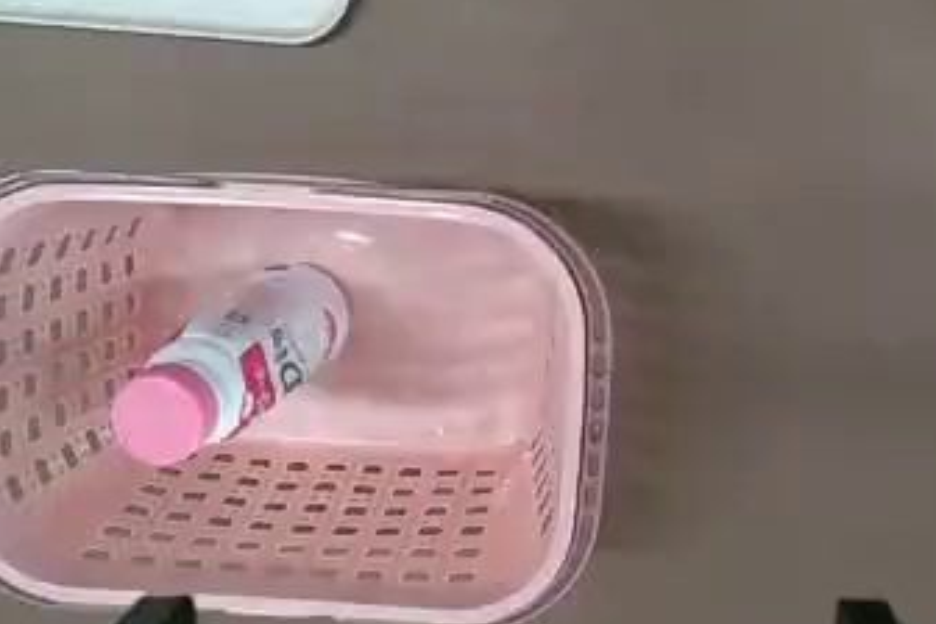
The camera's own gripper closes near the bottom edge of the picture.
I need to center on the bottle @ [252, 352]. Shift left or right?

Left

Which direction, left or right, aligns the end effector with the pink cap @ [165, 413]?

Left

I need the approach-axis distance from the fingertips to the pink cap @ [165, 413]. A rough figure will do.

273 mm

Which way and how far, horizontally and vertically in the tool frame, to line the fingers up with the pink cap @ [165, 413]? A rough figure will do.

Left 164 mm; down 45 mm

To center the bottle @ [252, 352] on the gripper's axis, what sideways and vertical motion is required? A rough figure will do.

Left 145 mm; down 31 mm

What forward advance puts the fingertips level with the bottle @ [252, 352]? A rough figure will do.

326 mm

